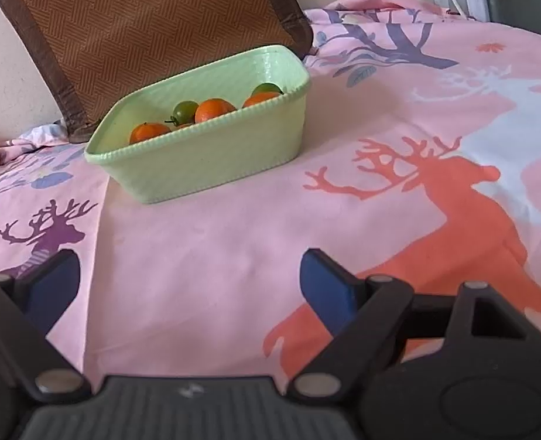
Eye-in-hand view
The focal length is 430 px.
The range from the camera to the spot at column 327, row 140 is 0.308 meters.
Measured from the camera, the spot at column 339, row 238 is 0.227 meters away.
Between the spot at column 205, row 306 and the spot at column 120, row 73, the one lying at greater depth is the spot at column 120, row 73.
The spot at column 207, row 247 lies at roughly 0.249 meters from the camera.
The spot at column 249, row 194 lies at roughly 0.281 meters from the camera.
